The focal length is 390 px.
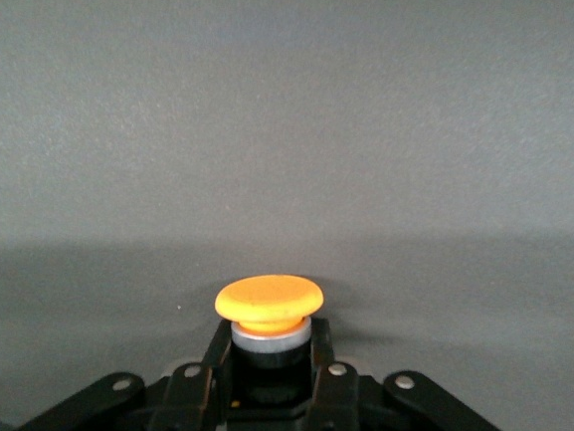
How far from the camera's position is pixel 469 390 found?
164 mm

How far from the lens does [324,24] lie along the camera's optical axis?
0.156 meters

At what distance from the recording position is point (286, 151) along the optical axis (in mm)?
160

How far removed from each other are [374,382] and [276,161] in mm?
91

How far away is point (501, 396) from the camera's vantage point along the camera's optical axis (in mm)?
163

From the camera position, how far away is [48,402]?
0.173 m

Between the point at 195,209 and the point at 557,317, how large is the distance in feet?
0.522

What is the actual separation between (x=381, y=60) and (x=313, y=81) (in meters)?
0.029

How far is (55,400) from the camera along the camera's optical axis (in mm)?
173

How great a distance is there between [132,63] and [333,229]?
0.109 meters

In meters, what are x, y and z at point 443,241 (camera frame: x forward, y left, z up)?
(0.160, -0.065, -0.011)

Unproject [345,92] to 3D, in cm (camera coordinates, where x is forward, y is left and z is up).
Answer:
(15.7, -2.4, 5.1)

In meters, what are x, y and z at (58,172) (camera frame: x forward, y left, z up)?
(0.165, 0.098, 0.018)

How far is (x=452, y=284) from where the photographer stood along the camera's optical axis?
161mm

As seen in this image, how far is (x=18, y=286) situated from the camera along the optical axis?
17.0cm

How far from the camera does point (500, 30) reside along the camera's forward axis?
0.152 metres

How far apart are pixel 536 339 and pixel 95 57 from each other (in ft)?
0.726

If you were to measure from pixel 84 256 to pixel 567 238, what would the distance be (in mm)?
205
